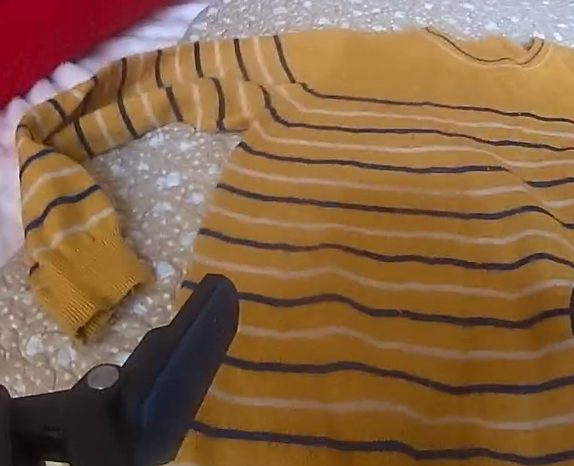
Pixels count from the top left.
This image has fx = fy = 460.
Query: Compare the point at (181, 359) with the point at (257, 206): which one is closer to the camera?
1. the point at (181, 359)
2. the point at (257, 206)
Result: 1
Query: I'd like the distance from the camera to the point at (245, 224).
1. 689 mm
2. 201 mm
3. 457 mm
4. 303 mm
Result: 4
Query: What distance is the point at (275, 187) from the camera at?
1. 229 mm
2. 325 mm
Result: 2
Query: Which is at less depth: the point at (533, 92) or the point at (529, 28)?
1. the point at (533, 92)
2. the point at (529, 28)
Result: 1
